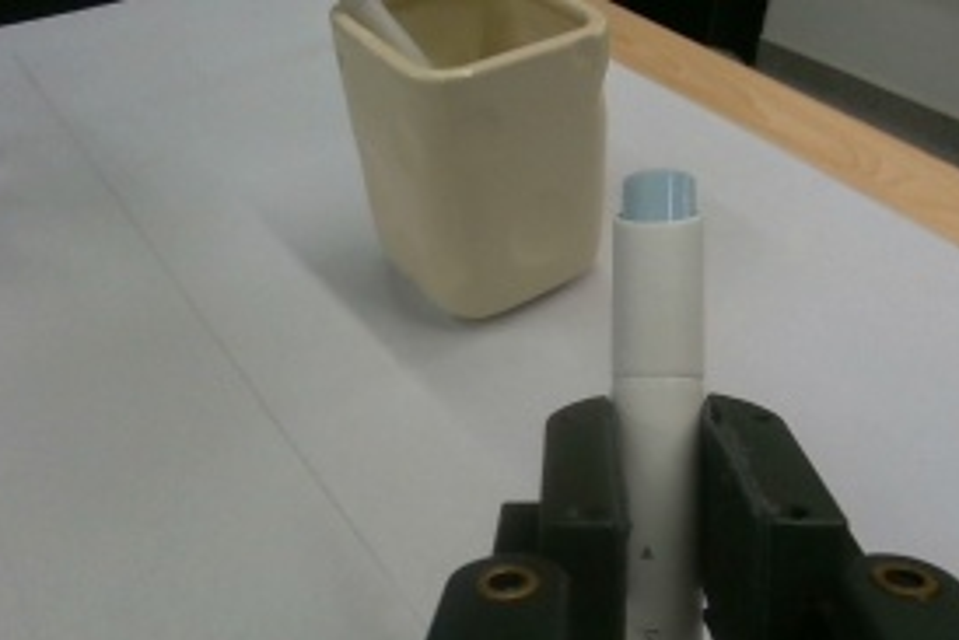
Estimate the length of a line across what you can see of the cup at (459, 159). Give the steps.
Real size ≈ 9.5 cm
Edge pixels: (358, 159), (603, 159)
Size in the image = 603 - 358 = 245 px
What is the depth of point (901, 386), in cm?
29.5
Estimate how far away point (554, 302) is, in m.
0.325
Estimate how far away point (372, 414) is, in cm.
28.2
